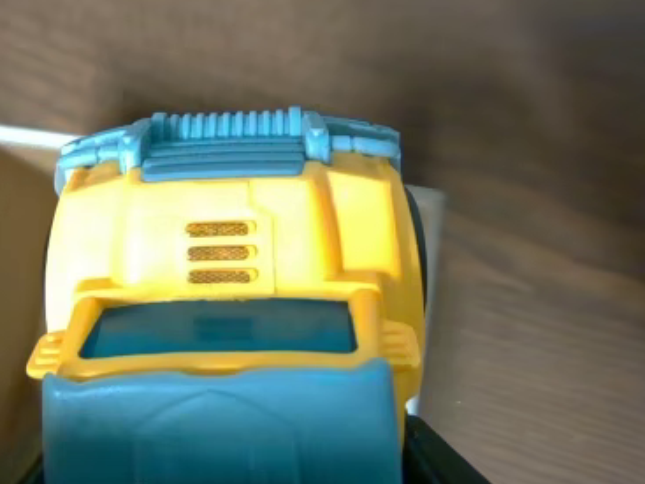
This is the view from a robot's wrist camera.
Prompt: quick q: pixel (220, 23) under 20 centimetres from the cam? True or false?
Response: False.

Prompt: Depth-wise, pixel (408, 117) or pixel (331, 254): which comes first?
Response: Pixel (331, 254).

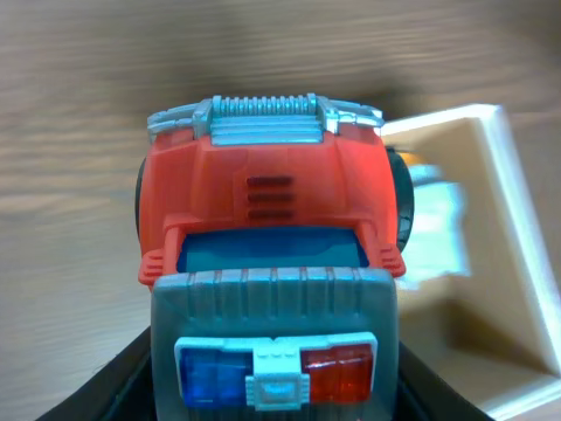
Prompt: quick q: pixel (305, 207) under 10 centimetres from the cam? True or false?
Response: True.

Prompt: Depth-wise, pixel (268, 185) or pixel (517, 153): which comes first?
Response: Pixel (268, 185).

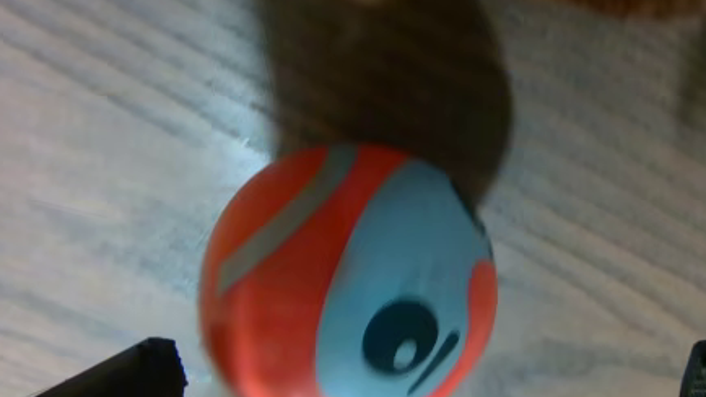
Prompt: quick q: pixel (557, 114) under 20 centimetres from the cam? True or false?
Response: True.

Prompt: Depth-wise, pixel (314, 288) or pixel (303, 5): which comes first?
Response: Pixel (314, 288).

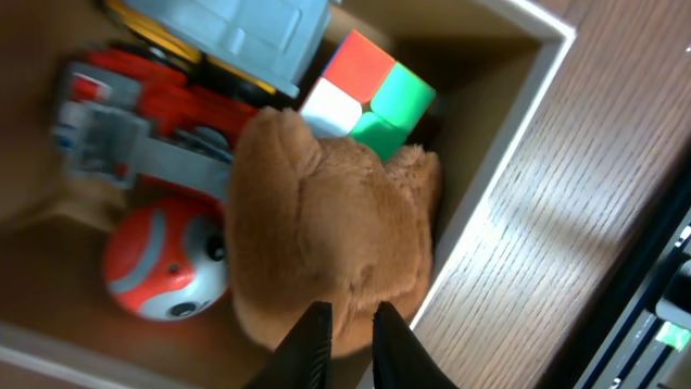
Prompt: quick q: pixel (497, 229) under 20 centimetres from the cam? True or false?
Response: False.

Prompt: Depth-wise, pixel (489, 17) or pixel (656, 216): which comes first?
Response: Pixel (489, 17).

